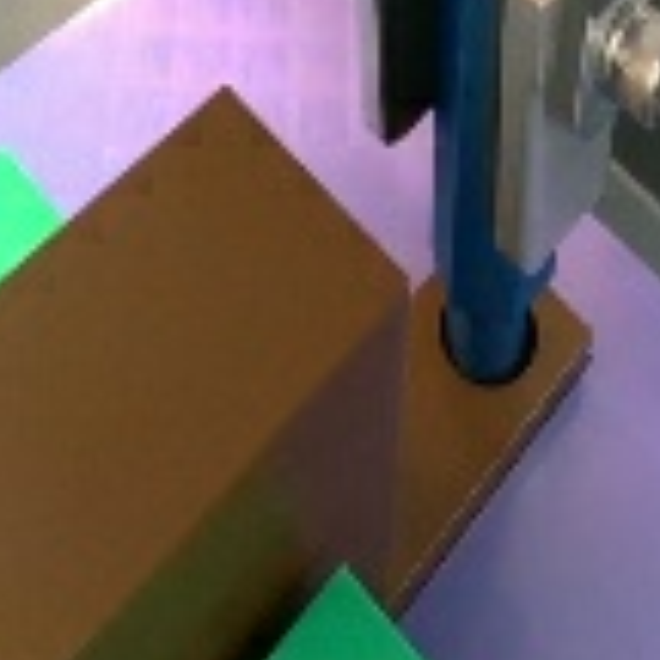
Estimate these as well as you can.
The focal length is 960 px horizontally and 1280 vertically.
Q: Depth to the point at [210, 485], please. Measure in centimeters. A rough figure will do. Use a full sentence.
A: In this image, the depth of the point at [210, 485] is roughly 9cm.
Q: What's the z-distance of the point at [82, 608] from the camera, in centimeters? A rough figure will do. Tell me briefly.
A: The point at [82, 608] is at a depth of 9cm.
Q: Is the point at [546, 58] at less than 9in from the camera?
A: Yes
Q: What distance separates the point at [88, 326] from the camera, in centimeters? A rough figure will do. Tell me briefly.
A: From the lens, the point at [88, 326] is about 10cm away.
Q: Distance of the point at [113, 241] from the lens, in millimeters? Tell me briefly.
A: The point at [113, 241] is at a depth of 104mm.
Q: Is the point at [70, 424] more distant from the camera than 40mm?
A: Yes
